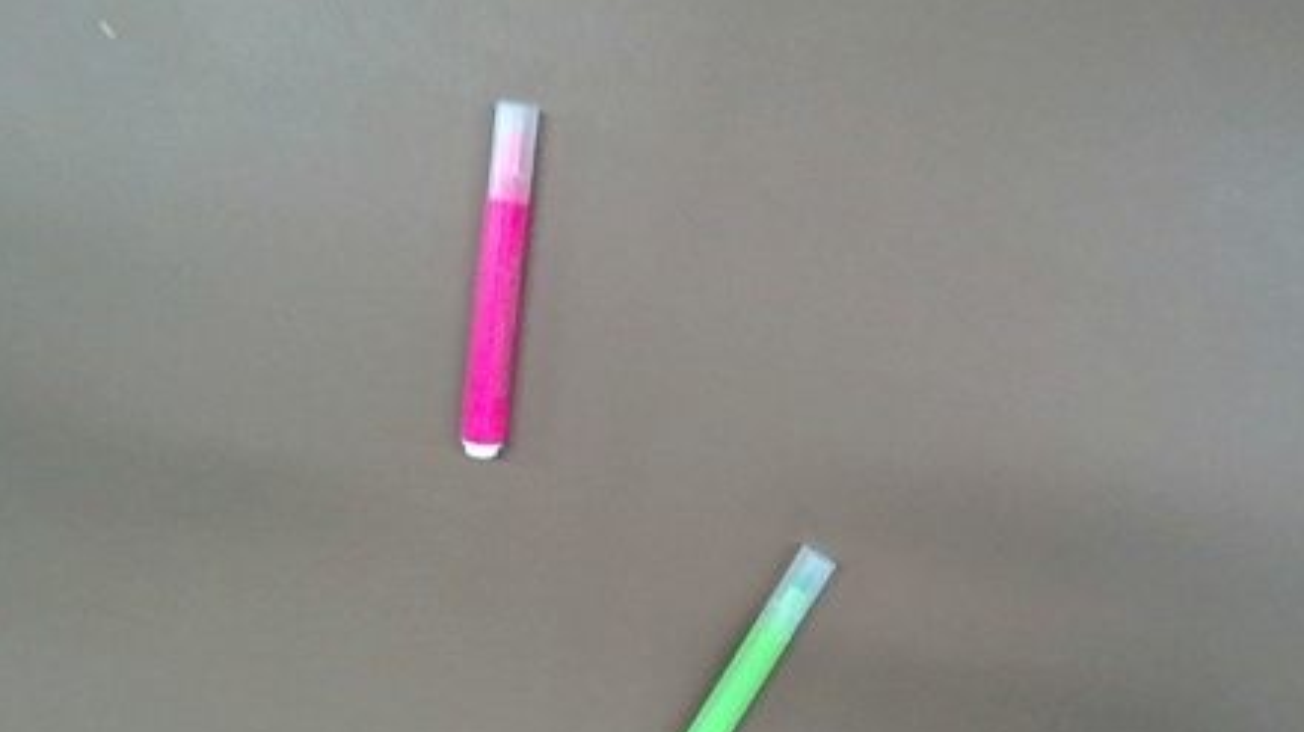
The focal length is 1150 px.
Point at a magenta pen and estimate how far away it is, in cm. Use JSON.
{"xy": [514, 143], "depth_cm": 42.2}
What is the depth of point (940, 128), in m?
0.432
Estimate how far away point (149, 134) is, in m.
0.427
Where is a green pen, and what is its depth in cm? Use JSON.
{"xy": [736, 686], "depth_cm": 46.3}
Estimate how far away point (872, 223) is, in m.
0.437
